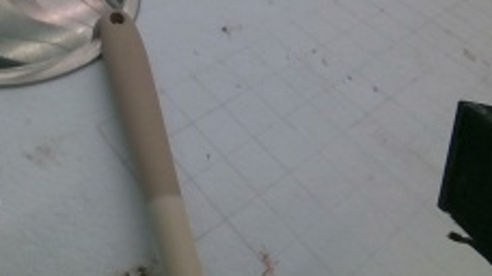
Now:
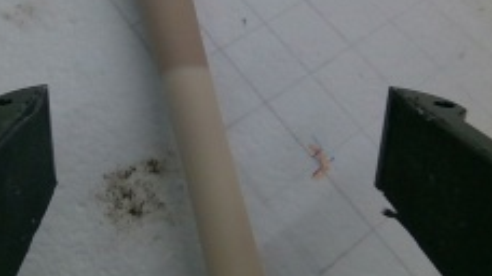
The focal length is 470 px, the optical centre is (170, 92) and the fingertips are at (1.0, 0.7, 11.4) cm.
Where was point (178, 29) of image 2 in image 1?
[158, 166]
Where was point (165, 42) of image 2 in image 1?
[149, 175]
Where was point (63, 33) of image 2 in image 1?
[72, 169]
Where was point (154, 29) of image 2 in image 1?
[140, 164]
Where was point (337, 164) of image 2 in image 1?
[281, 266]
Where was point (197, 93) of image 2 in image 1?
[174, 215]
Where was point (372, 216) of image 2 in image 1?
out of view
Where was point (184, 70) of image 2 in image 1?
[164, 197]
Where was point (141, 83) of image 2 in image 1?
[132, 207]
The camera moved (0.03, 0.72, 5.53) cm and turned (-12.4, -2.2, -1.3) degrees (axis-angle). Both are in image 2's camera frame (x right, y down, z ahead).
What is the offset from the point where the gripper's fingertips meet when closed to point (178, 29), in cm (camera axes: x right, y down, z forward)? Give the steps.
Same point in image 1: (158, 166)
Lens distortion: small
With the camera's turn undone = (158, 166) rotated by (12.4, 2.2, 1.3) degrees = (176, 64)
Parallax in y = 64 - 29 = 35 px
Pixels from centre = 64 - 92 = -28 px
Depth = (focal length · move down - pixels from centre · move ahead) / parallax = (470 · 0.72 - (-28) · 5.53) / 35 = (338.4 - (-154.84)) / 35 = 493.24 / 35 = 14.1 cm
Right of the camera = (x - centre x) · depth / focal length = (178 - 170) · 14.1 / 470 = 0.2 cm
Down from the camera = (y - centre y) · depth / focal length = (29 - 92) · 14.1 / 470 = -1.9 cm
Offset = (right, down, depth) - fingertips = (0.2, -1.9, 14.1) - (1.0, 0.7, 11.4) = (-0.8, -2.6, 2.7) cm
Between the fingers? no
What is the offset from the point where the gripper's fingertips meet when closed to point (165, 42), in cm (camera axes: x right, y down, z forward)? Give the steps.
Same point in image 1: (149, 175)
Lens distortion: small
With the camera's turn undone = (149, 175) rotated by (12.4, 2.2, 1.3) degrees = (167, 72)
Parallax in y = 72 - 42 = 30 px
Pixels from centre = 72 - 92 = -20 px
Depth = (focal length · move down - pixels from centre · move ahead) / parallax = (470 · 0.72 - (-20) · 5.53) / 30 = (338.4 - (-110.6)) / 30 = 449 / 30 = 15.0 cm
Right of the camera = (x - centre x) · depth / focal length = (165 - 170) · 15.0 / 470 = -0.2 cm
Down from the camera = (y - centre y) · depth / focal length = (42 - 92) · 15.0 / 470 = -1.6 cm
Offset = (right, down, depth) - fingertips = (-0.2, -1.6, 15.0) - (1.0, 0.7, 11.4) = (-1.2, -2.3, 3.6) cm
Between the fingers? no
